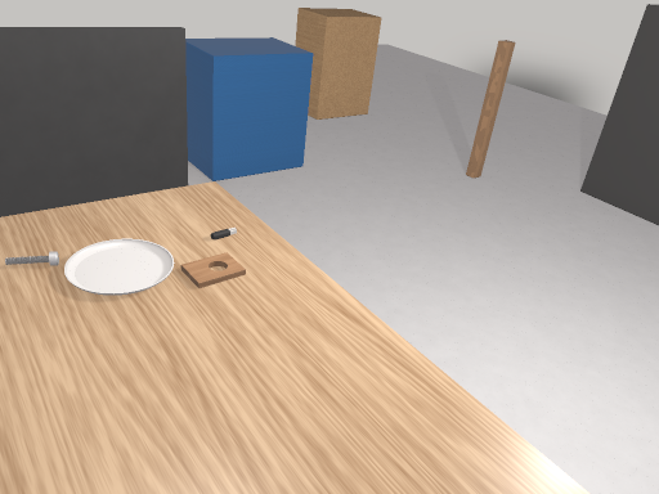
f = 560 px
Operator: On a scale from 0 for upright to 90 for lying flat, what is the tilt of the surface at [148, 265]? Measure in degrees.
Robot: 90 degrees
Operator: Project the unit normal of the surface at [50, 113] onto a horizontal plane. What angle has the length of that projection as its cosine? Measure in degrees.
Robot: 0 degrees
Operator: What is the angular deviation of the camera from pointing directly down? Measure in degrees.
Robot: 60 degrees
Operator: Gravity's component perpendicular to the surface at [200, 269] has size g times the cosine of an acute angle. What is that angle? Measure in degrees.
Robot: 0 degrees
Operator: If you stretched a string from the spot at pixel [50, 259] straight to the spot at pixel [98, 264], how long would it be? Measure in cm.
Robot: 7 cm
